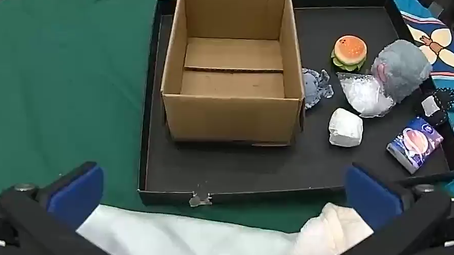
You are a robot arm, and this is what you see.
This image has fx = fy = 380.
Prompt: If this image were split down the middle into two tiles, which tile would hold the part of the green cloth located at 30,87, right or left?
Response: left

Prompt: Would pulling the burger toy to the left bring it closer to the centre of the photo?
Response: yes

